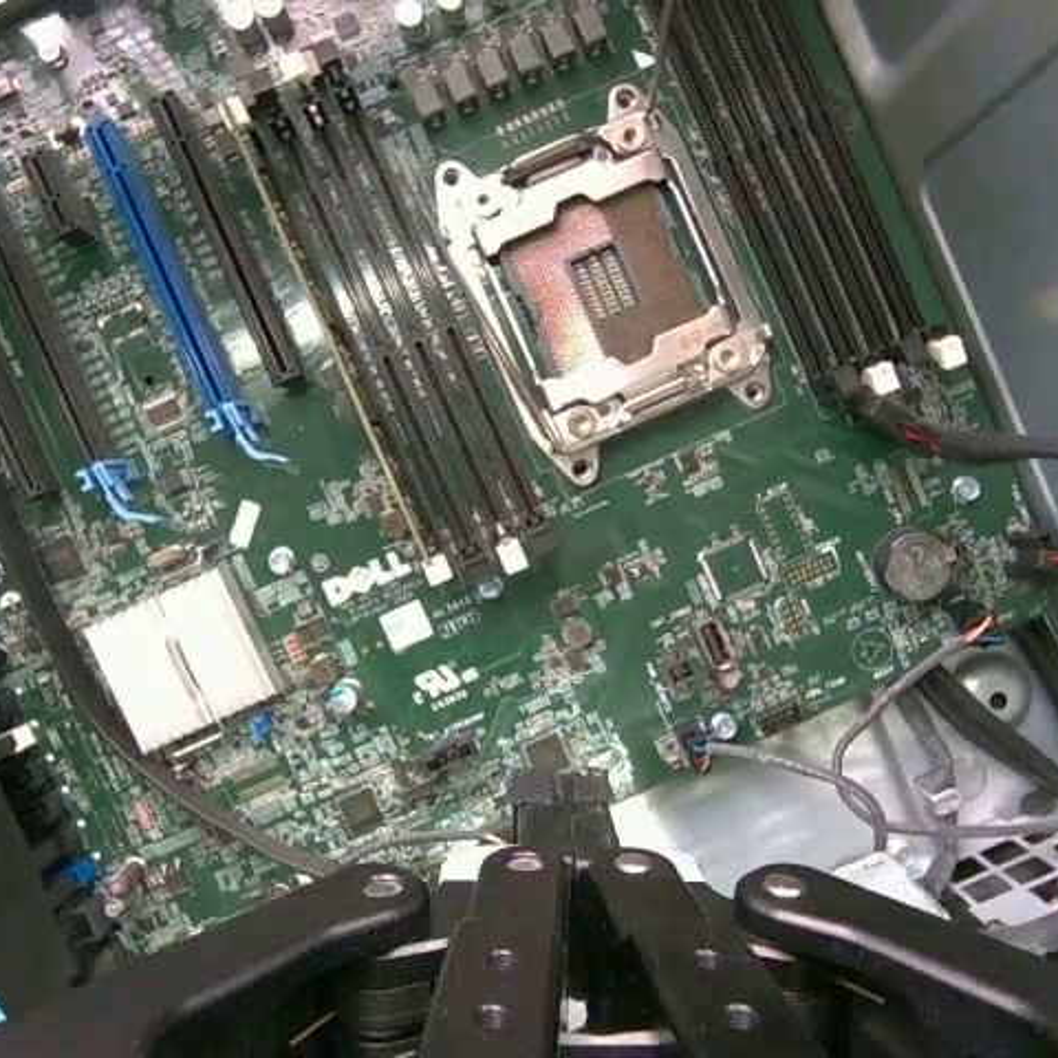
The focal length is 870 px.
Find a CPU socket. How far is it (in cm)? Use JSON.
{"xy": [589, 247], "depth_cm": 25.4}
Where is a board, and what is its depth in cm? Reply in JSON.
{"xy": [730, 512], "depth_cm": 25.9}
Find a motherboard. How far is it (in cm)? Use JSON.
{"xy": [408, 347], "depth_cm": 25.3}
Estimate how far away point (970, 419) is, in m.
0.259
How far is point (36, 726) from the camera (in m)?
0.261
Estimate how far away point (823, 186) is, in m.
0.252
